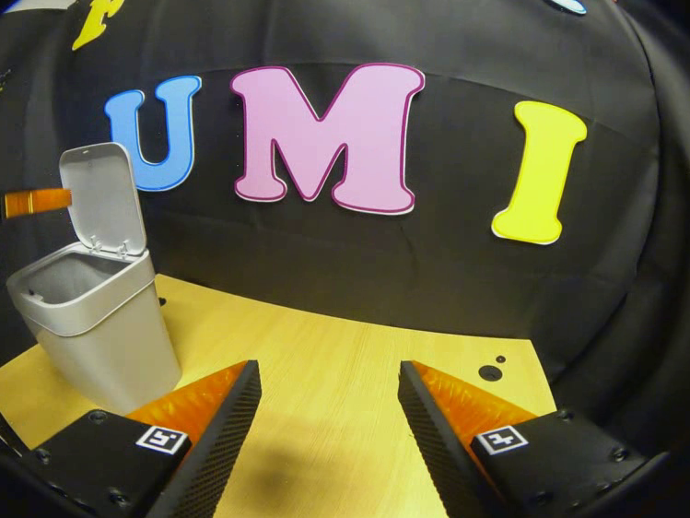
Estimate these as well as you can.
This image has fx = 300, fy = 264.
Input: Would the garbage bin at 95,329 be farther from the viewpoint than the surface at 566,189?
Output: nope
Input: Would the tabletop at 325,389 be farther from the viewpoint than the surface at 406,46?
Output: yep
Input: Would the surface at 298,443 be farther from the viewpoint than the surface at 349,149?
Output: nope
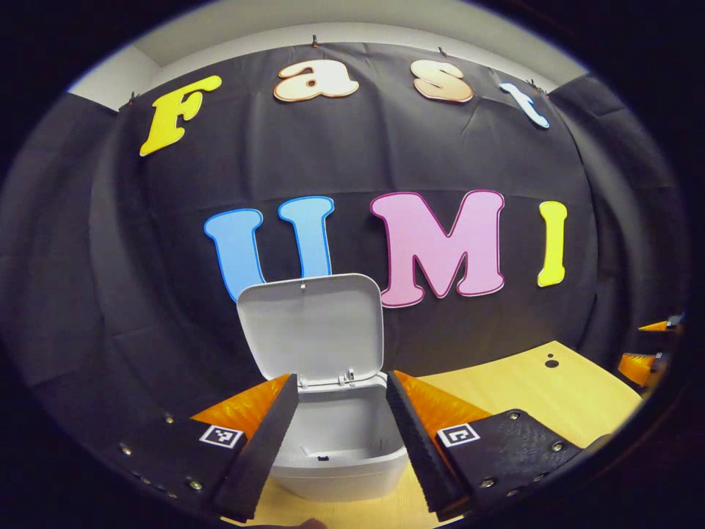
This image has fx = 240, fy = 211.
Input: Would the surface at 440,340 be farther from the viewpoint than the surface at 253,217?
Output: yep
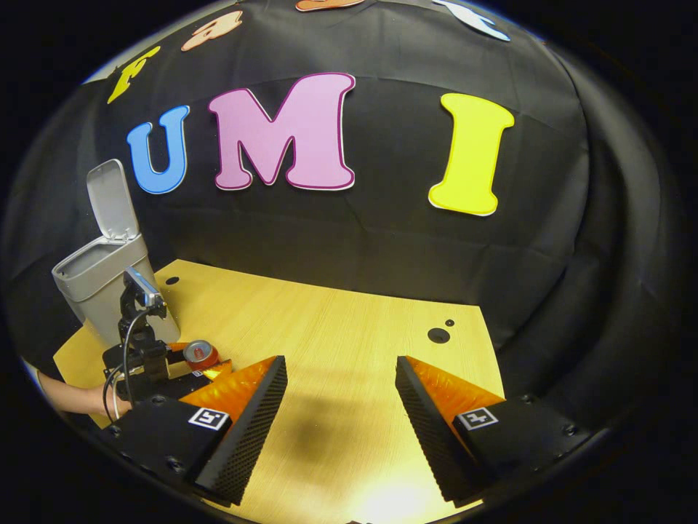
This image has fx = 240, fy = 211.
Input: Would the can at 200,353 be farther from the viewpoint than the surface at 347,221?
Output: nope
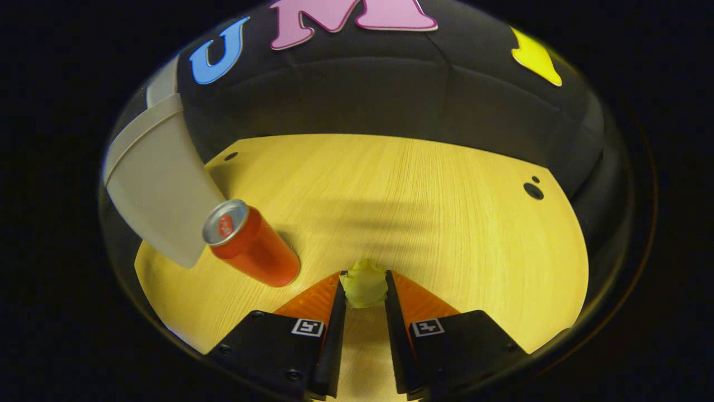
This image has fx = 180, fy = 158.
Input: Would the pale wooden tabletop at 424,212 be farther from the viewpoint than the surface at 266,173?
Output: nope
